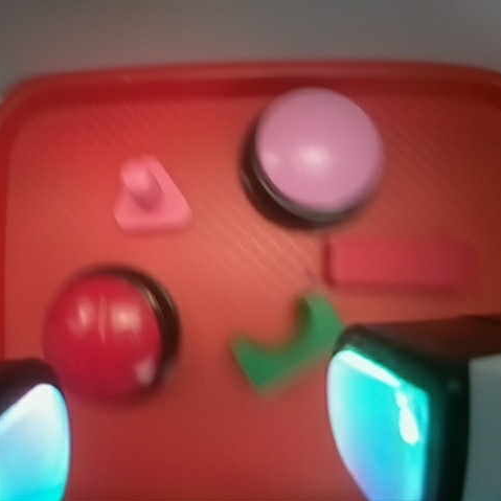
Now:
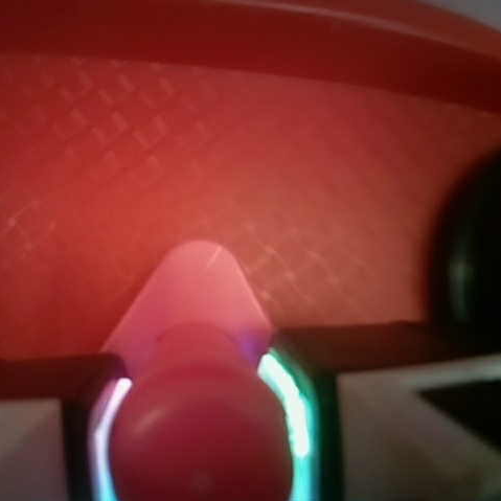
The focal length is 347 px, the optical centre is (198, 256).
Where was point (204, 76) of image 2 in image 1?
[159, 104]
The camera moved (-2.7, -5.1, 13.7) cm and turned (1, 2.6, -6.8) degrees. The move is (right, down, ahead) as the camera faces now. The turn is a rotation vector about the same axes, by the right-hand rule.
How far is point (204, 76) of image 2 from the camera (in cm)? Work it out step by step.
Match in image 1: (159, 104)
Lens distortion: small
Corrected for the turn = (159, 104) rotated by (-1, -2.6, 6.8) degrees = (161, 106)
Shift in x = 161 - 204 = -43 px
Pixels from centre = 161 - 198 = -37 px
Depth = (focal length × move right - pixels from centre × move ahead) / shift = (347 × (-2.7) - (-37) × 13.7) / (-43) = (-936.9 - (-506.9)) / (-43) = -430 / (-43) = 10.0 cm
